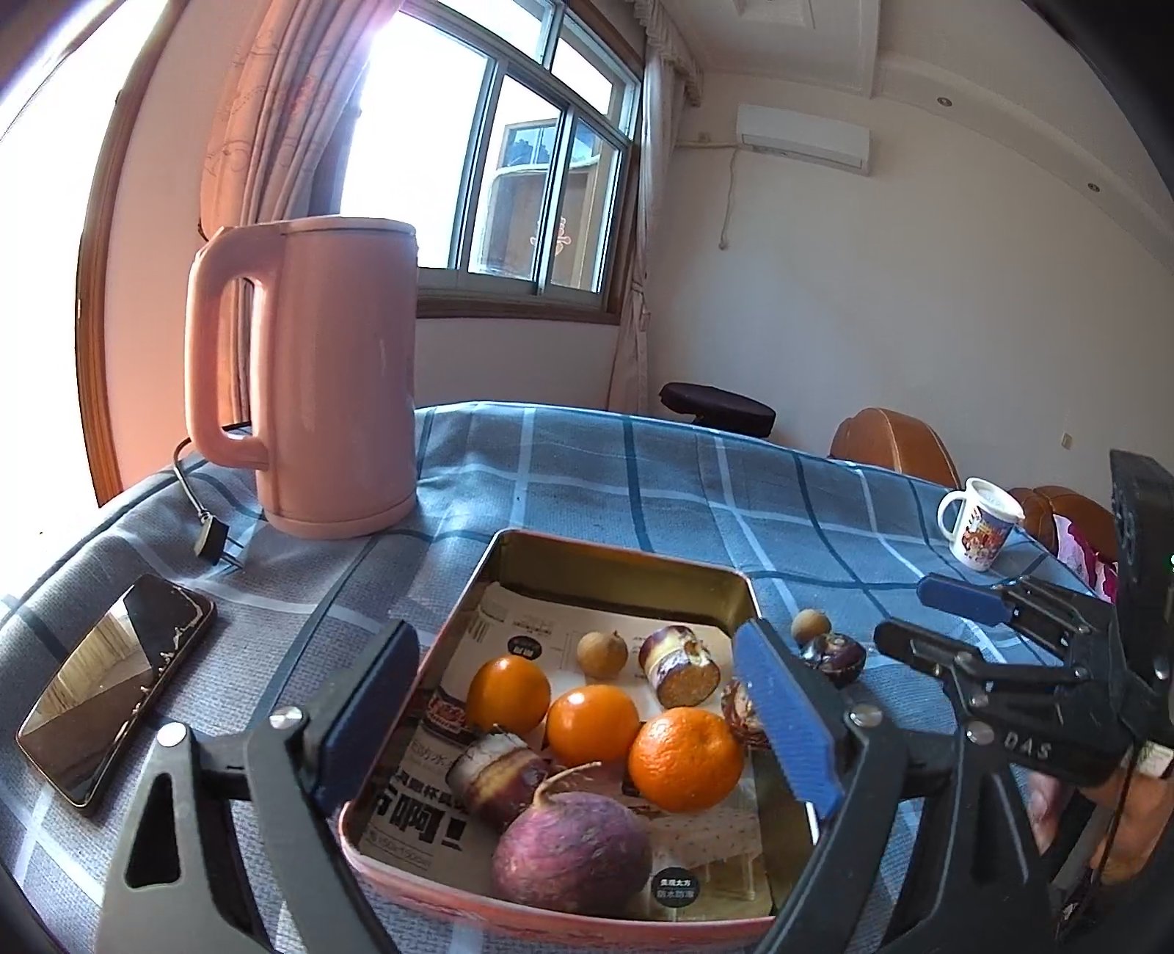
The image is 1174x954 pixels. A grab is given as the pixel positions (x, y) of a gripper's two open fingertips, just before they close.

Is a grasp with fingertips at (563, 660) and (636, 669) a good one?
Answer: No

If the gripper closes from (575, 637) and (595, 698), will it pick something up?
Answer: Yes

